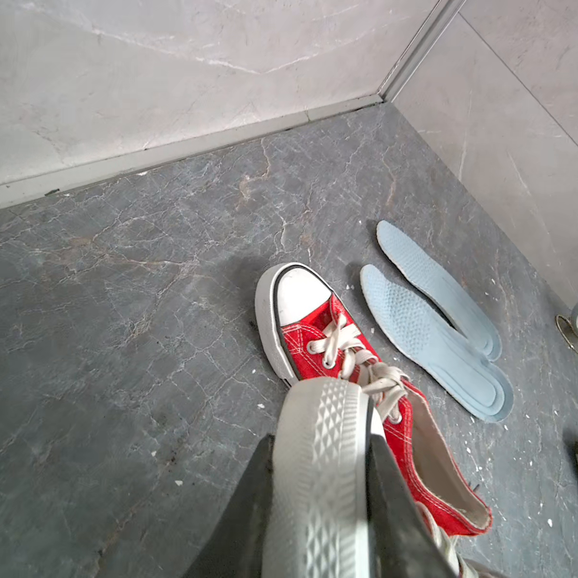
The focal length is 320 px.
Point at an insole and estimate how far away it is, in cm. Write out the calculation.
Location: (417, 266)
Endpoints: (377, 225), (500, 349)
Apparent size = sqrt((500 - 377)^2 + (349 - 225)^2) = 175 px
Real size: about 24.3 cm
Depth = focal length * real size / apparent size = 320 * 24.3 / 175 = 44.4 cm
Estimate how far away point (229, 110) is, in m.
0.39
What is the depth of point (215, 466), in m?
0.23
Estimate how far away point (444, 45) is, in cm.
67.0
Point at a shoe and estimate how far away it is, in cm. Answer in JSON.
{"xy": [314, 344], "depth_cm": 25.6}
